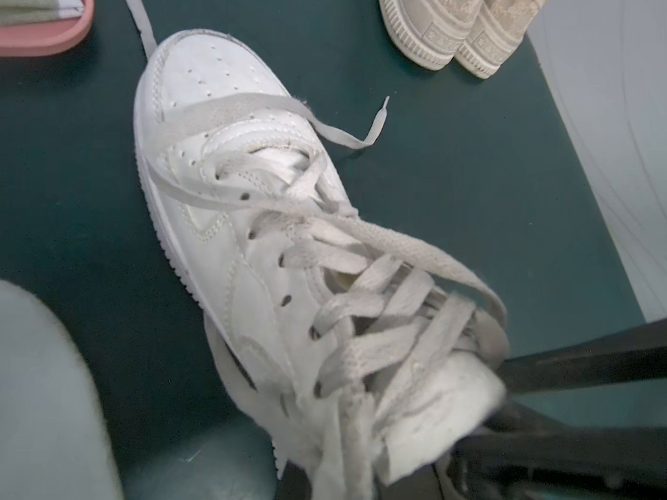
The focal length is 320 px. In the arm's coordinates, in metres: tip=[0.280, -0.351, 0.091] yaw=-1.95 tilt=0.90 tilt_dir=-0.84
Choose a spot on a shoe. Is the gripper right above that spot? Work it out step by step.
Shoe: at (248, 240)
Spot straight below the gripper: (329, 452)
Gap right in the image ≈ -0.029 m
Gap up in the image ≈ 0.059 m
Image right, in the arm's axes = (cos(yaw), sin(yaw)) = (cos(-1.95), sin(-1.95)) = (-0.370, -0.929)
Image up, in the arm's axes = (-sin(yaw), cos(yaw)) = (0.929, -0.370)
Move = gap right · image right + gap up · image up = -0.029 · (-0.370, -0.929) + 0.059 · (0.929, -0.370) = (0.066, 0.005) m
New position = tip + move = (0.280, -0.351) + (0.066, 0.005) = (0.346, -0.346) m
Length of the move = √(0.066² + 0.005²) = 0.066 m
Lined up (within 0.02 m)? 0.066 ≥ 0.02, so no
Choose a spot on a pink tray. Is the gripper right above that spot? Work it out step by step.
Pink tray: at (28, 40)
Spot straight below the gripper: (329, 452)
Gap right in the image ≈ -0.116 m
Gap up in the image ≈ 0.150 m
Image right, in the arm's axes = (cos(yaw), sin(yaw)) = (cos(-1.95), sin(-1.95)) = (-0.370, -0.929)
Image up, in the arm's axes = (-sin(yaw), cos(yaw)) = (0.929, -0.370)
Move = gap right · image right + gap up · image up = -0.116 · (-0.370, -0.929) + 0.150 · (0.929, -0.370) = (0.182, 0.052) m
New position = tip + move = (0.280, -0.351) + (0.182, 0.052) = (0.462, -0.299) m
Length of the move = √(0.182² + 0.052²) = 0.189 m
Lined up (within 0.02 m)? 0.189 ≥ 0.02, so no
